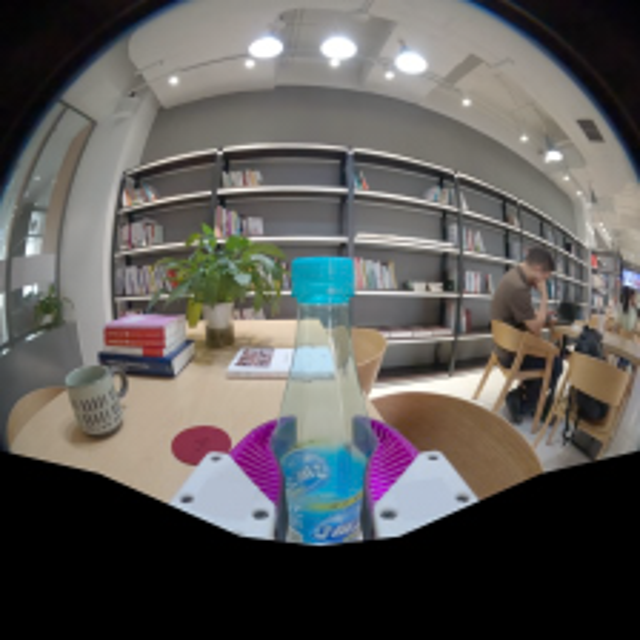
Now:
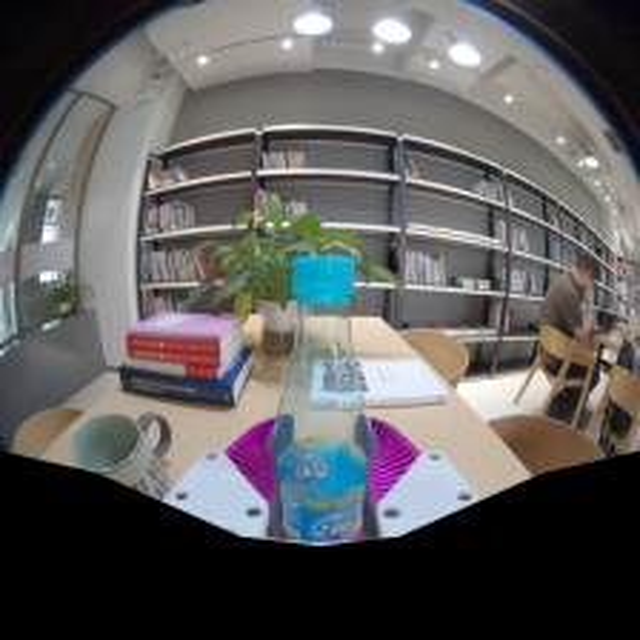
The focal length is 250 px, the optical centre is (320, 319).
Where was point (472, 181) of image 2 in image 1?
[425, 188]
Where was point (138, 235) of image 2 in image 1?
[113, 251]
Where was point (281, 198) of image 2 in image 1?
[238, 215]
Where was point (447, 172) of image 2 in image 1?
[398, 182]
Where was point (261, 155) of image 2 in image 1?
[221, 175]
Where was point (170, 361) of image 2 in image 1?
[132, 346]
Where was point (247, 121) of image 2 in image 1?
[212, 140]
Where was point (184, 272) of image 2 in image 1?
[153, 286]
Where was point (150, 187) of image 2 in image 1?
[123, 204]
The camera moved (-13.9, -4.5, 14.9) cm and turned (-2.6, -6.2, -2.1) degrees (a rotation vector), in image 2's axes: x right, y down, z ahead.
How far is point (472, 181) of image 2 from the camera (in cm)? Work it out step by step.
Same point in image 1: (425, 188)
Lens distortion: too large to triangulate
Depth by eye: about 182.8 cm
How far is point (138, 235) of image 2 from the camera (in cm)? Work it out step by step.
Same point in image 1: (113, 251)
Lens distortion: too large to triangulate
Depth by eye: about 160.7 cm
